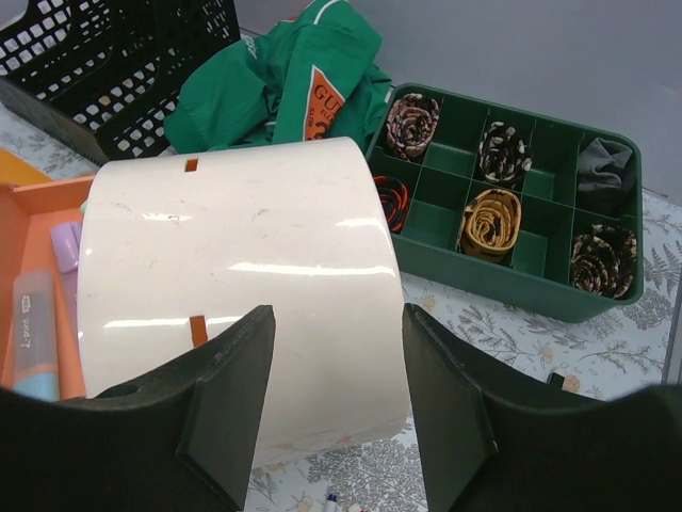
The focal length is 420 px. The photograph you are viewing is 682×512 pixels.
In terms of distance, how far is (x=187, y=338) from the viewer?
0.678ft

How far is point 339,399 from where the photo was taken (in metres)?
0.23

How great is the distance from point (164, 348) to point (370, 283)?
0.355 feet

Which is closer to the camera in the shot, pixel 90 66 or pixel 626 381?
pixel 626 381

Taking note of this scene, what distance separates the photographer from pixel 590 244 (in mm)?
456

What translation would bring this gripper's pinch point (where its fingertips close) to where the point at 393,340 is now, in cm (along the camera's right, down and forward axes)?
(2.9, 2.3, 7.4)

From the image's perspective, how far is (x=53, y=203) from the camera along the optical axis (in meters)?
0.31

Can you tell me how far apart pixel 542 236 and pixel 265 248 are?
1.370 ft

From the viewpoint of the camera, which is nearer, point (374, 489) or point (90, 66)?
point (374, 489)

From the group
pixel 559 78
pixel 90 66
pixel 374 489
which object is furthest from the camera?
pixel 90 66

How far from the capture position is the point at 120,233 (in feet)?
0.72

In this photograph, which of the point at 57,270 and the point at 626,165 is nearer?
the point at 57,270

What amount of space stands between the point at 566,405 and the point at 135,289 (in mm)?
200

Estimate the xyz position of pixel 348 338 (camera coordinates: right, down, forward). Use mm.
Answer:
(4, 41, 219)

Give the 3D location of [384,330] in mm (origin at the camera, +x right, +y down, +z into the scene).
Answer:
(23, 37, 222)

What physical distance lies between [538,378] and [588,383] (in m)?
0.05

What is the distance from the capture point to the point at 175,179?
9.70 inches

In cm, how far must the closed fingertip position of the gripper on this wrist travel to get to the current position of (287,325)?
7.1

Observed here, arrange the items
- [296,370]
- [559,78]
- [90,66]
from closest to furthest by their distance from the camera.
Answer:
[296,370]
[559,78]
[90,66]

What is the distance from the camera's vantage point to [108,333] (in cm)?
20.2

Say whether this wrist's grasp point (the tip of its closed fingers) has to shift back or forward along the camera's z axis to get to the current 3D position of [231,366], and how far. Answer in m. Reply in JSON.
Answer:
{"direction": "back", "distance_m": 0.057}

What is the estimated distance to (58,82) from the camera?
0.64 meters

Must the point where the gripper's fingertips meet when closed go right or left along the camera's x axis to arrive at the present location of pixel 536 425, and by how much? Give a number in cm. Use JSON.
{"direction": "right", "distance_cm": 2.4}

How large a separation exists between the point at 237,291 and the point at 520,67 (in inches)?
20.66

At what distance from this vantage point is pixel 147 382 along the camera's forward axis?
7.9 cm

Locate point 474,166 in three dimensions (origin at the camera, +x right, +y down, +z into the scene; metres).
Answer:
(0.158, -0.111, 0.495)

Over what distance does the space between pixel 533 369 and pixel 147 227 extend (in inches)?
15.98
